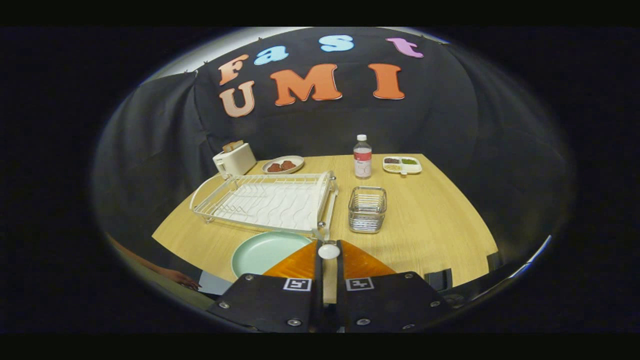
What distance is the spot at 314,149 from the camera at? Roughly is fine.
779 mm.
need distance the spot at 290,85 to the spot at 237,137
Roughly is fine.
460 mm.
If you stretched a string from the spot at 373,175 straight to the spot at 314,149, how long would it be? Roughly is fine.
364 mm.
Tell me the distance between the camera and the spot at 290,85. Roughly is fine.
611 mm.
Tell me if the spot at 424,107 is farther away than the spot at 250,247. True or false?
True.
How far is the spot at 373,175 beyond the spot at 339,229 as seen from the camera? Roughly is fine.
169 mm.
Quick one: depth of the spot at 237,137? Roughly is fine.
823 mm.
